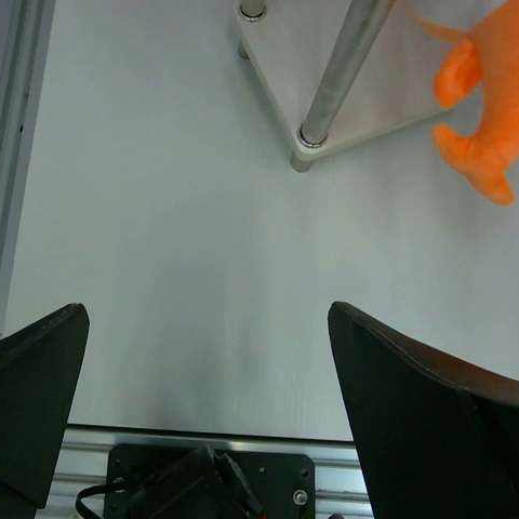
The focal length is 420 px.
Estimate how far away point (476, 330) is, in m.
0.435
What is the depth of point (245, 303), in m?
0.447
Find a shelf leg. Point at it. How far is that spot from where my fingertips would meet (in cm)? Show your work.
Where the fingertips would meet: pixel (206, 314), depth ≈ 14.9 cm
Shelf leg: pixel (367, 15), depth ≈ 25.8 cm
Ahead = object depth - fingertip depth = 25.8 - 14.9 = 10.9 cm
Right of the fingertips ≈ 10.0 cm
Down from the fingertips ≈ -17.0 cm
Distance = √(ahead² + right² + down²) = √(10.9² + 10.0² + (-17.0)²) = 22.5 cm
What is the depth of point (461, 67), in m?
0.297
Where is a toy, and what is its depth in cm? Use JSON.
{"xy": [498, 54], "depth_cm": 26.9}
